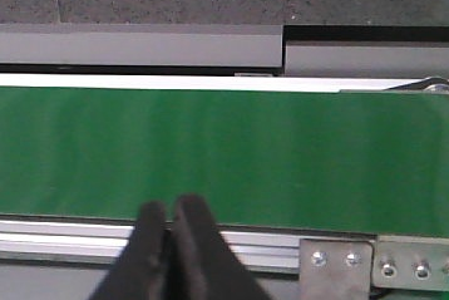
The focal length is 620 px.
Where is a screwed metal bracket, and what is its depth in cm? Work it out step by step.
Pixel: (334, 266)
Endpoints: (300, 294), (367, 295)
Size in the image = √((367 - 300)² + (295 - 294)²) = 67 px
Physical size ≈ 3.2 cm
Distance = focal length · physical size / size in the image = 620 · 3.2 / 67 = 29.6 cm
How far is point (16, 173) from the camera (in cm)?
35.4
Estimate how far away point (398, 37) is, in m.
0.60
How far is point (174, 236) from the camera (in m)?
0.10
